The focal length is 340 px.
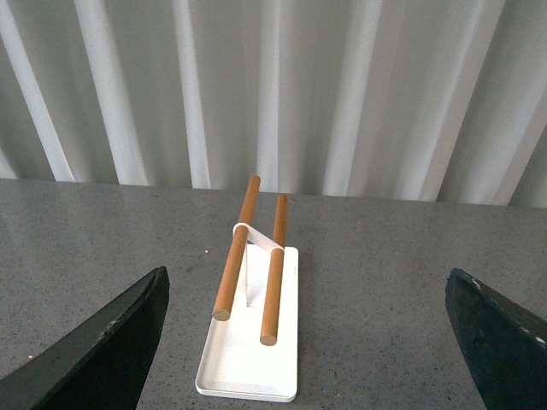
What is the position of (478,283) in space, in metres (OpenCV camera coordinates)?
(0.055, 0.020, 0.090)

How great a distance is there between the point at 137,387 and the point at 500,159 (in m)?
0.743

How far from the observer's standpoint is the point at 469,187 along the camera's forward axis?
70.7 cm

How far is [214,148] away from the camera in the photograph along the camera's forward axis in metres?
0.666

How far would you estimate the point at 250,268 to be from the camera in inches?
19.94

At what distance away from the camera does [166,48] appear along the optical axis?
0.585 m

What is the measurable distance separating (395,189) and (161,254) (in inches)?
19.30

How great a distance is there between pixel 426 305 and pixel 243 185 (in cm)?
43.2

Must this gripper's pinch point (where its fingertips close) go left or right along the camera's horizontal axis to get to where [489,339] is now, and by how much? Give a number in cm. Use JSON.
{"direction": "right", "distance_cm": 4.3}

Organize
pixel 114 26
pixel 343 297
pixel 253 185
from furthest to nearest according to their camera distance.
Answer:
pixel 114 26 > pixel 343 297 > pixel 253 185

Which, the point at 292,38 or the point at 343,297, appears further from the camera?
the point at 292,38

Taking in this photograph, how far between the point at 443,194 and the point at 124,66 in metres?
0.675

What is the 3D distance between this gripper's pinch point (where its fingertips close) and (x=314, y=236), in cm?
50.0

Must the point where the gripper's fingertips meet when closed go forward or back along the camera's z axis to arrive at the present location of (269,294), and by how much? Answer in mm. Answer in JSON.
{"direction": "forward", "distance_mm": 216}

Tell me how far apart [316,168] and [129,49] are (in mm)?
406

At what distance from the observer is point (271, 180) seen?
2.290ft

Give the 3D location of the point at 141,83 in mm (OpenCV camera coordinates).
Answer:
(-240, -231, 617)

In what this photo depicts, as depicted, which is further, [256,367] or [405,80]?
[405,80]

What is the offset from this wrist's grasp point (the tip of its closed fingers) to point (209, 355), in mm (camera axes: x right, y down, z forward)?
(-80, 142, 280)

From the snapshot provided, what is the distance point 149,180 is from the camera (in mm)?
724

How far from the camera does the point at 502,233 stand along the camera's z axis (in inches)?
24.71

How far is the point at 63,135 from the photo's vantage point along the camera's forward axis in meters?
0.666

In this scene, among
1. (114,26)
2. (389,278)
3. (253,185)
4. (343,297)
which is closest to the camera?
(253,185)

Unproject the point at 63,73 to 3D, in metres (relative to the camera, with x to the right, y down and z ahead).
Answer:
(-0.387, -0.252, 0.624)

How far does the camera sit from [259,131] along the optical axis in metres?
0.653

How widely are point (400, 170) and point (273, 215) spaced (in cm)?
28.3

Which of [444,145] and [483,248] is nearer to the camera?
[483,248]
